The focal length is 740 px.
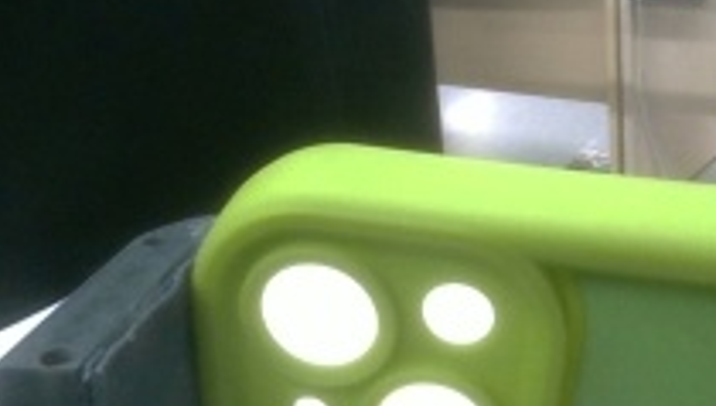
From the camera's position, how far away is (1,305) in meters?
1.201

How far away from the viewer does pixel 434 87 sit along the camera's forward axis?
150.6cm

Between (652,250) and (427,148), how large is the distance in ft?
4.896

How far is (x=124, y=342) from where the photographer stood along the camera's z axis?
7.3 cm

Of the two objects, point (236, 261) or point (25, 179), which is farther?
point (25, 179)

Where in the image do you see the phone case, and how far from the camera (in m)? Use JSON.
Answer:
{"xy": [577, 394], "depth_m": 0.080}

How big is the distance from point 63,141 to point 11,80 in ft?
0.388

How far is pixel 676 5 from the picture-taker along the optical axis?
5.046ft

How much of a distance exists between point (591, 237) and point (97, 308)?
0.051 metres

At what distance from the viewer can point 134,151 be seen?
134.4 centimetres

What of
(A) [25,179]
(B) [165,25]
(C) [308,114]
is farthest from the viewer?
(C) [308,114]

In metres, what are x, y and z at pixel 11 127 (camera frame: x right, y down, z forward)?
(-0.516, -0.113, 1.185)

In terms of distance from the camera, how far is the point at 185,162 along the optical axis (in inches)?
56.12

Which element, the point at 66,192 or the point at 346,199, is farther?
the point at 66,192

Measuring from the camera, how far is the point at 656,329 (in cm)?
7.6

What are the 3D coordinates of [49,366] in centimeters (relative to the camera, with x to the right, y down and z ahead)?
(-2.7, 1.4, 6.9)

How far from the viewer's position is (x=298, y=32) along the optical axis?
156.7 centimetres
